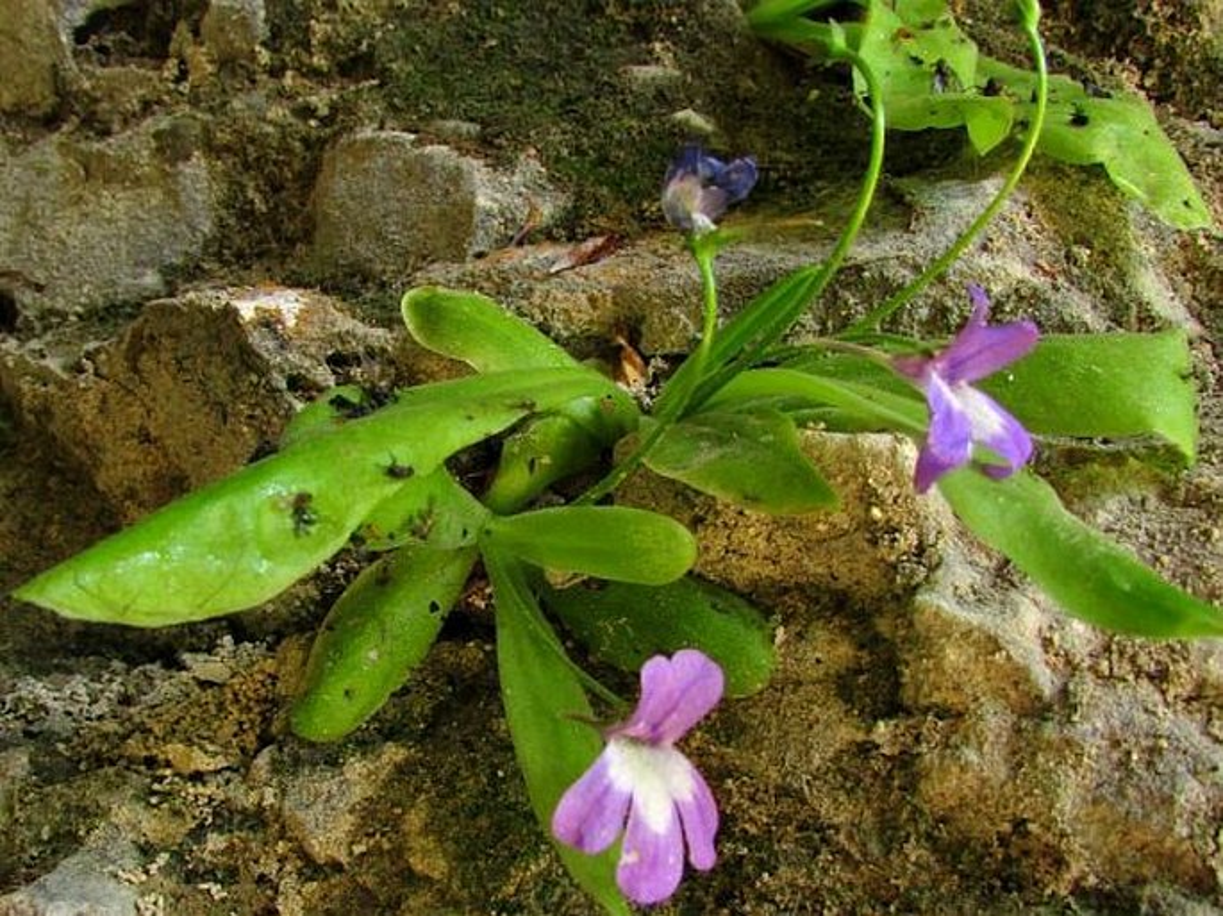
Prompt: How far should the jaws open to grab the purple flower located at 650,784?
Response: 0.5 inches

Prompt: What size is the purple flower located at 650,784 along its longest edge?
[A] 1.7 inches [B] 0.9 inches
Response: [B]

